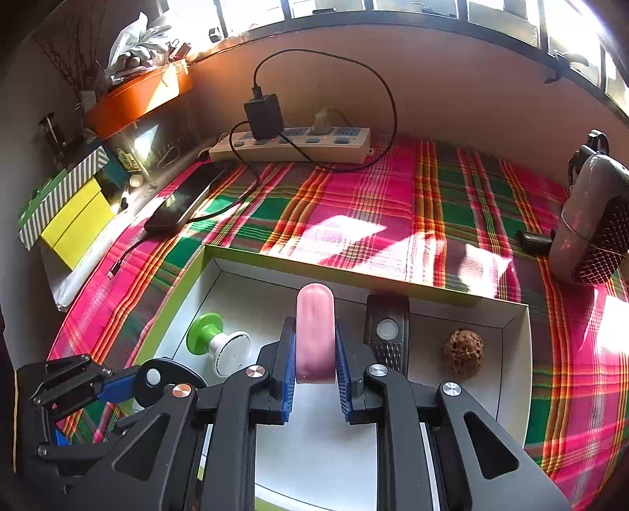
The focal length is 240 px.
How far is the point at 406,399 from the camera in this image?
63 millimetres

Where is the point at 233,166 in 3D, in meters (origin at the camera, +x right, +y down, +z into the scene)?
(-0.122, -0.150, 0.339)

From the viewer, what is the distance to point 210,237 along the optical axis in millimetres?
242

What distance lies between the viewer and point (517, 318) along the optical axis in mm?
113

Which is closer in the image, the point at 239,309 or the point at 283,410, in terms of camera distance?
the point at 283,410

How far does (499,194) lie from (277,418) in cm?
32.6

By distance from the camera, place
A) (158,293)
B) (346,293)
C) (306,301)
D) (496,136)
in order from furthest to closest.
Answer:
1. (496,136)
2. (158,293)
3. (346,293)
4. (306,301)

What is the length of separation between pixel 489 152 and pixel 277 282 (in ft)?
1.28

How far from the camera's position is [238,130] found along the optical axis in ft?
1.47

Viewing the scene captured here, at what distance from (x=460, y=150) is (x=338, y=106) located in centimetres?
21.4

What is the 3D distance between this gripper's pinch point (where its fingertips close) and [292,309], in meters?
0.05

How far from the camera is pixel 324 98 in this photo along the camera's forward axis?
34.1 centimetres

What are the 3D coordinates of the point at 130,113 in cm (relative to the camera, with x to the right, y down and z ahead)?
(-31.6, -25.9, 26.6)

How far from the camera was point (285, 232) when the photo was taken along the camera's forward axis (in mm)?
227

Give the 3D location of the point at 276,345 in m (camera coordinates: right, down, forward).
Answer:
(-0.015, 0.034, 0.096)

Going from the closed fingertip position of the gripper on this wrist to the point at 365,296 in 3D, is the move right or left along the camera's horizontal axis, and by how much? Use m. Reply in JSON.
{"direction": "right", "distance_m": 0.034}

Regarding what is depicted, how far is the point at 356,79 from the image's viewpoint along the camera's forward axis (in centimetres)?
29.7

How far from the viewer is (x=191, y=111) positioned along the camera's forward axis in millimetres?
406

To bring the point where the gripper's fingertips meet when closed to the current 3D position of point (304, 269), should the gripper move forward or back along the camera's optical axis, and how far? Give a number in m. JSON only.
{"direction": "forward", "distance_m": 0.029}

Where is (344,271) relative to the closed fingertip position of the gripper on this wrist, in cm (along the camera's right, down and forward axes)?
(1.8, -3.2, 1.7)

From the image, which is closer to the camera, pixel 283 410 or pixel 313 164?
pixel 283 410

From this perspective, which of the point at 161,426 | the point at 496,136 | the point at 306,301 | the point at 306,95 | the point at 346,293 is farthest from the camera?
the point at 306,95

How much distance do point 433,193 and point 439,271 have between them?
0.360 ft

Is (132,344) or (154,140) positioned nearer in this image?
(132,344)

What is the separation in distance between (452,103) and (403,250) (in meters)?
0.28

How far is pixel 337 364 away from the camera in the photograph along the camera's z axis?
0.10m

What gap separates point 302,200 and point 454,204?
168 millimetres
